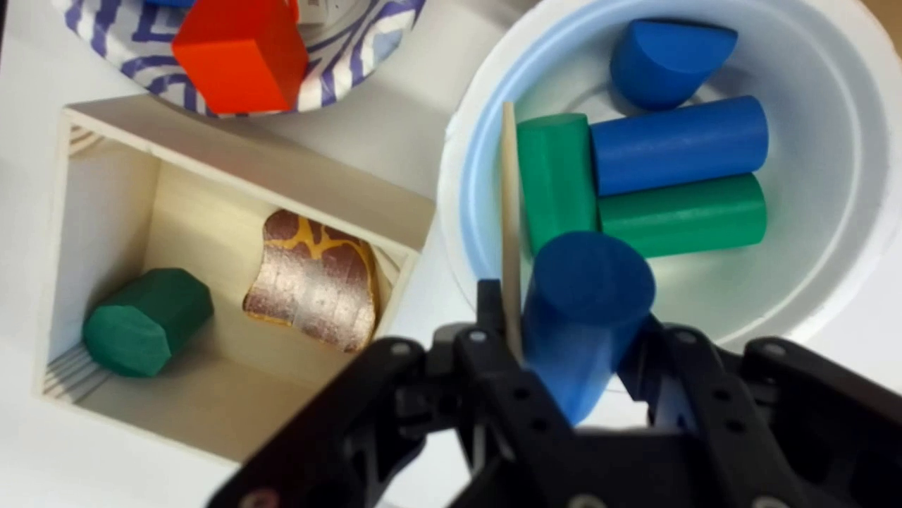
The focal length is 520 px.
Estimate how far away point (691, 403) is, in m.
0.095
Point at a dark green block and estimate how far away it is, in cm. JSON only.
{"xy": [151, 321], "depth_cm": 23.4}
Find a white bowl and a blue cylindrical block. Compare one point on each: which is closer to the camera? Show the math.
White bowl: pixel (821, 127), depth ≈ 19.8 cm
Blue cylindrical block: pixel (590, 282), depth ≈ 13.3 cm
Comparison: 13.3 < 19.8
Answer: blue cylindrical block
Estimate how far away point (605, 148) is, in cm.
19.8
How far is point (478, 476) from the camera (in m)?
0.087
